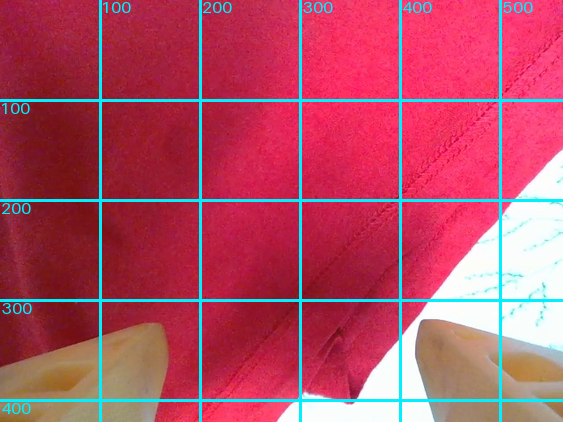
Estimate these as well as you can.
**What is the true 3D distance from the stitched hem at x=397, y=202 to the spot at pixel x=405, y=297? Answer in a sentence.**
distance from the stitched hem at x=397, y=202 to the spot at pixel x=405, y=297 is roughly 3.5 centimeters

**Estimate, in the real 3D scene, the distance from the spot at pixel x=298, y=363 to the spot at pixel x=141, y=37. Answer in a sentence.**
The direct distance between the spot at pixel x=298, y=363 and the spot at pixel x=141, y=37 works out to 13.6 centimeters.

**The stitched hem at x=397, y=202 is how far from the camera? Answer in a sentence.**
Seen from the camera, the stitched hem at x=397, y=202 lies at a depth of 12.1 centimeters.

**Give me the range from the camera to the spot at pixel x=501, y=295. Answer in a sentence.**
The estimated depth of the spot at pixel x=501, y=295 from the camera is 12.1 centimeters.

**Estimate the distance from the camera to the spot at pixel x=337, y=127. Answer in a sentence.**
The distance between the camera and the spot at pixel x=337, y=127 comes out to 12.0 centimeters.

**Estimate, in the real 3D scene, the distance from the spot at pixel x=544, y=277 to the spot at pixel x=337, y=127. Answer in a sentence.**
Measured in 3D, the distance from the spot at pixel x=544, y=277 to the spot at pixel x=337, y=127 is 8.9 centimeters.

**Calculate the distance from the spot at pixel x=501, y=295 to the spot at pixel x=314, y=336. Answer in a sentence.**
Taking depth into account, the spot at pixel x=501, y=295 and the spot at pixel x=314, y=336 are 6.9 centimeters apart.

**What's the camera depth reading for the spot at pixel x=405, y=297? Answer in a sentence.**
Along the camera's viewing axis, the spot at pixel x=405, y=297 is 12.5 centimeters out.

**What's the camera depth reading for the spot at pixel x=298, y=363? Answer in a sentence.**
From the lens, the spot at pixel x=298, y=363 is about 13.2 centimeters away.

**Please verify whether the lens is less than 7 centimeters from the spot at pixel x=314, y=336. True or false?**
false

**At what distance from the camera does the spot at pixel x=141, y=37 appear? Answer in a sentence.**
The camera depth at the spot at pixel x=141, y=37 is 12.5 centimeters.

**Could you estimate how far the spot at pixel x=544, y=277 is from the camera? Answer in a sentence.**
Along the camera's viewing axis, the spot at pixel x=544, y=277 is 11.8 centimeters out.

